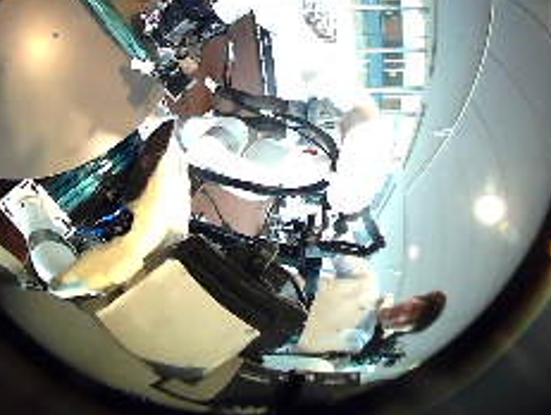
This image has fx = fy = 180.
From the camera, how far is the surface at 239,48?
around 1.76 metres
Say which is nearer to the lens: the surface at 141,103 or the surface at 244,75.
the surface at 141,103
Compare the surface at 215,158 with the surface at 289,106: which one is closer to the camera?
the surface at 215,158
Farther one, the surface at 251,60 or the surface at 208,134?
the surface at 251,60
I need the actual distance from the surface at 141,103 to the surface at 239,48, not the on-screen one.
around 2.35 metres
